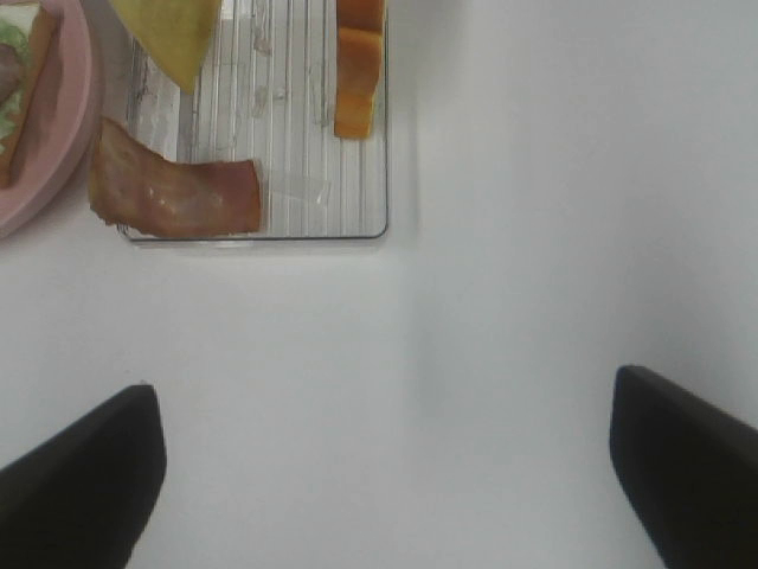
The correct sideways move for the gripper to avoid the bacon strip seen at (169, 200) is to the right.
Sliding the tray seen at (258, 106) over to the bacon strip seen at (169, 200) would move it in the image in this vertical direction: down.
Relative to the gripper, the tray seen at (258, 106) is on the left.
